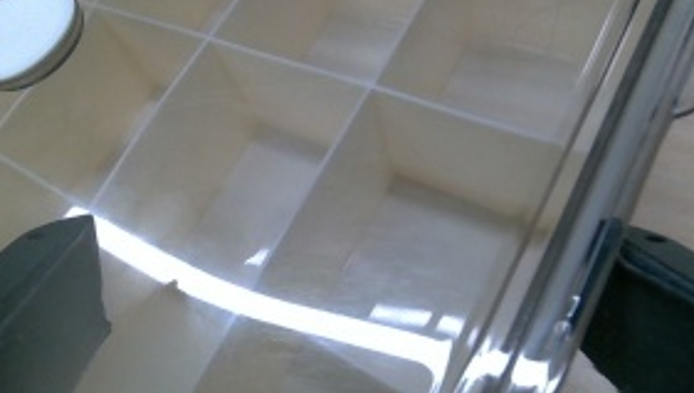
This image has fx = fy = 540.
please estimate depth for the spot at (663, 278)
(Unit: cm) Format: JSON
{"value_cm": 7.5}
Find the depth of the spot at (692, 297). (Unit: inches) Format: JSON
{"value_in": 2.8}
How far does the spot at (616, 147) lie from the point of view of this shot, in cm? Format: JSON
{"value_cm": 8.8}
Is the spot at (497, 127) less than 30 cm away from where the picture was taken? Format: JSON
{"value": true}
